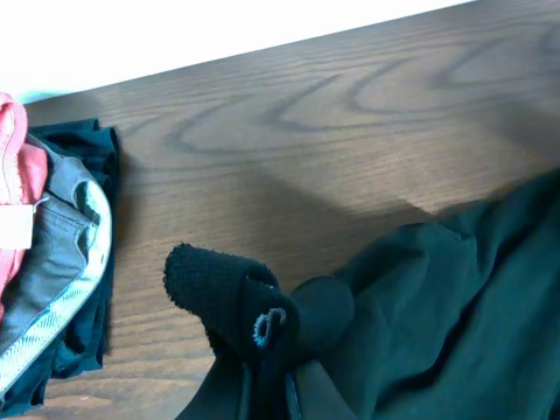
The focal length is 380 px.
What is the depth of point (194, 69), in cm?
45.7
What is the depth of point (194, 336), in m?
0.35
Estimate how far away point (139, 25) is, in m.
0.39
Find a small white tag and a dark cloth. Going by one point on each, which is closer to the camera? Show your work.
Small white tag: at (12, 221), depth ≈ 27.8 cm
Dark cloth: at (470, 322), depth ≈ 31.3 cm
Compare the depths: 27.8 < 31.3
Closer: small white tag
